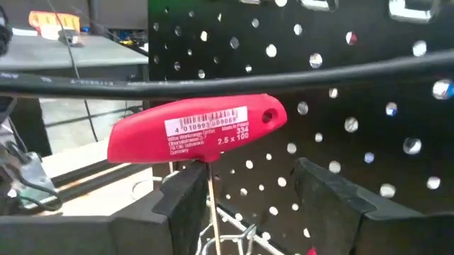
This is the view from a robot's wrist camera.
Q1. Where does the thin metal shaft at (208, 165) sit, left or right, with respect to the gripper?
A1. left

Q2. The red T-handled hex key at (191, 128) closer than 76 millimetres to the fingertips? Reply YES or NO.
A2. YES

